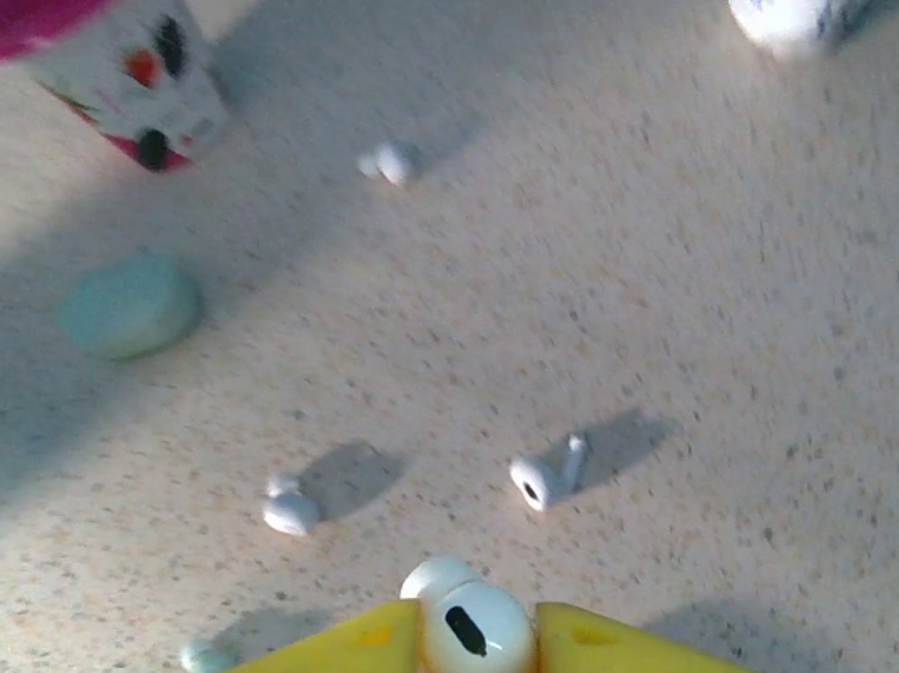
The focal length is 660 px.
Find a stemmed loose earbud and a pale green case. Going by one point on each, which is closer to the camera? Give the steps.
Stemmed loose earbud: pixel (540, 475), depth: about 23.7 cm
Pale green case: pixel (131, 304), depth: about 28.9 cm
Compare the depths: 23.7 < 28.9
Answer: stemmed loose earbud
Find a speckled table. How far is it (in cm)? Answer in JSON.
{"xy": [737, 321], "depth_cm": 25.8}
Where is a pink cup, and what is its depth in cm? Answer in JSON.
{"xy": [94, 54], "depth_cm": 27.6}
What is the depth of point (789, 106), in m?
0.289
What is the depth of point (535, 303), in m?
0.278
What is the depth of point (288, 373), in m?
0.289
